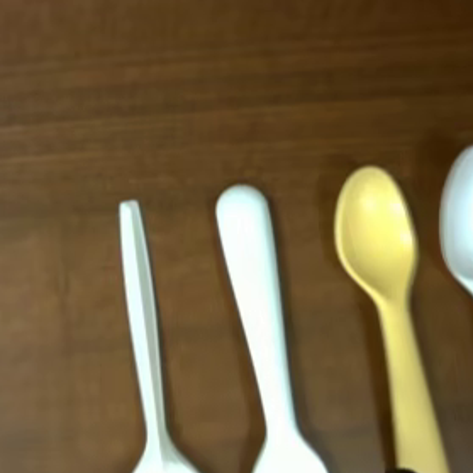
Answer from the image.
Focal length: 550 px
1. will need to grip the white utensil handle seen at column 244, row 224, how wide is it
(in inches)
0.7
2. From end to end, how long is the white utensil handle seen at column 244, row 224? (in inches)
4.1
